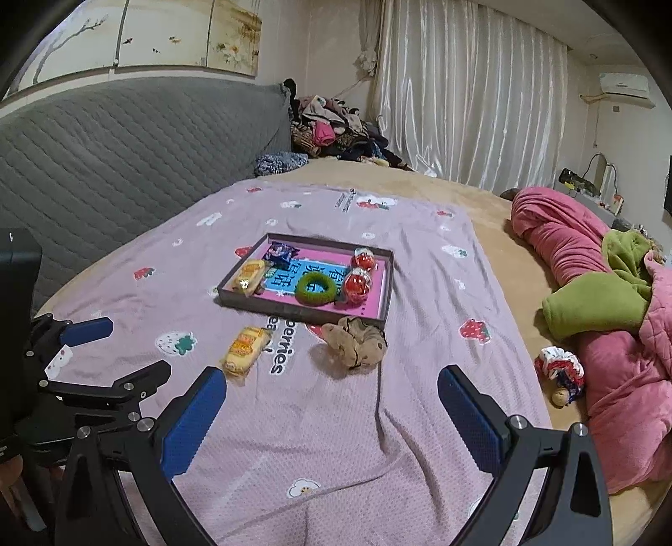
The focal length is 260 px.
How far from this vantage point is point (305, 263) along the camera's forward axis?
0.559 metres

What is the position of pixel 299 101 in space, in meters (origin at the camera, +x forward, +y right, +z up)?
(1.772, -0.296, 1.670)

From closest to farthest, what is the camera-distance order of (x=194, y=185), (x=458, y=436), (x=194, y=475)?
1. (x=194, y=475)
2. (x=458, y=436)
3. (x=194, y=185)

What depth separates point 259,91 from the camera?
4.040 ft

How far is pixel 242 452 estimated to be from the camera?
9.20 inches

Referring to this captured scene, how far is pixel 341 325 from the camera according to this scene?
35.4 centimetres

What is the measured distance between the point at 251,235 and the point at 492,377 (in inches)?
24.54

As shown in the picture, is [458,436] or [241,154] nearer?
[458,436]

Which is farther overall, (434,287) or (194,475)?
(434,287)

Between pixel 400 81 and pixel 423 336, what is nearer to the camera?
pixel 423 336

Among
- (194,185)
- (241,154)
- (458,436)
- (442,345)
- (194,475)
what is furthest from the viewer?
(241,154)

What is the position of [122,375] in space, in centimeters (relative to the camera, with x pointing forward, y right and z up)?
(28.0, -32.3, -12.5)

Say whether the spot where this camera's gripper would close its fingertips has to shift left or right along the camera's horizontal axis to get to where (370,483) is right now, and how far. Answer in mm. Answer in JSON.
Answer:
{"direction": "right", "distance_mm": 38}

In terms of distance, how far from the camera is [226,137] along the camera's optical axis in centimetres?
100.5

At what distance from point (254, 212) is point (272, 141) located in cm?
97.4

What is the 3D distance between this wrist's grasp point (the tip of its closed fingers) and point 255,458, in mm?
195

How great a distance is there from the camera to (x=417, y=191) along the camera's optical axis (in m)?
1.118

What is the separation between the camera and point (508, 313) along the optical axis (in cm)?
45.5

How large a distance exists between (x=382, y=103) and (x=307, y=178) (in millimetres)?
1676

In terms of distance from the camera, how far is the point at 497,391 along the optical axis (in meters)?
0.302

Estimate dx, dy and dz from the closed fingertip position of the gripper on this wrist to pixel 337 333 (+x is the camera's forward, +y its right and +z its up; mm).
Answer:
(204, 4, -15)

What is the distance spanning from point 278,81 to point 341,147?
0.876m

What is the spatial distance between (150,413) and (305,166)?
149.4 cm

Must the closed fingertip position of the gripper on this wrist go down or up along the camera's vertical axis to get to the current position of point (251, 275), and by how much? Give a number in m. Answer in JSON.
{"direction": "up", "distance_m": 0.068}

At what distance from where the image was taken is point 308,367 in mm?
345

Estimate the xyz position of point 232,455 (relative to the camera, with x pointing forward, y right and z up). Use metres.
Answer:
(0.229, -0.112, -0.179)

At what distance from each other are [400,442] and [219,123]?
1.334m
